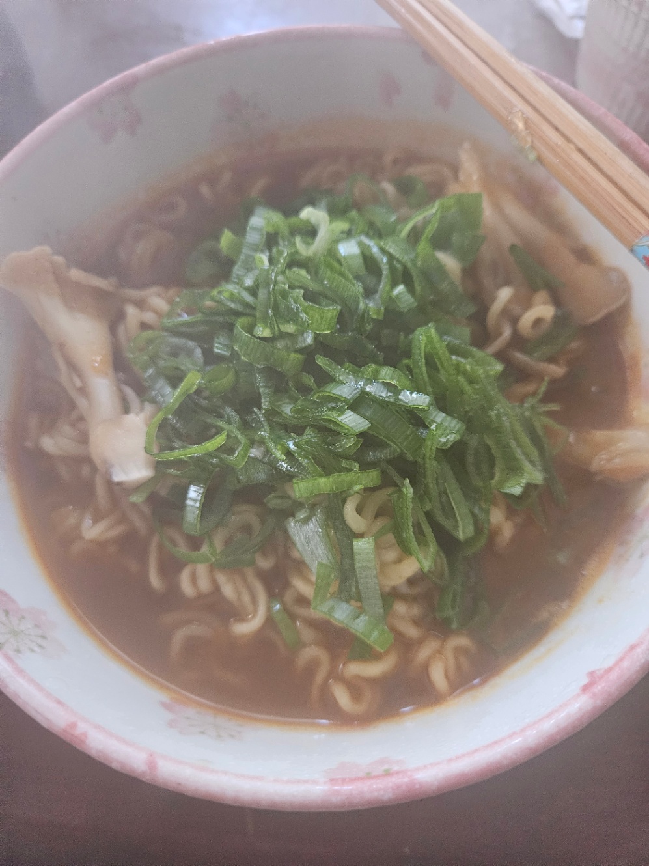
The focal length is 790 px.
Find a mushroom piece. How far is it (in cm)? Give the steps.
Pixel: (541, 244)
Edges: (457, 178), (607, 314)
Apparent size = sqrt((607 - 457)^2 + (314 - 178)^2) = 202 px
Real size: about 5.4 cm
Depth = focal length * real size / apparent size = 790 * 5.4 / 202 = 21.1 cm
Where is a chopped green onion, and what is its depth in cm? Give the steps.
Pixel: (336, 483)
Edges: (293, 489), (380, 476)
Apparent size = sqrt((380 - 293)^2 + (489 - 476)^2) = 88 px
Real size: about 1.9 cm
Depth = focal length * real size / apparent size = 790 * 1.9 / 88 = 17.1 cm
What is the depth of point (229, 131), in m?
0.230
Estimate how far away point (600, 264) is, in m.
0.207
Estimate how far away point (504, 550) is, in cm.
20.1
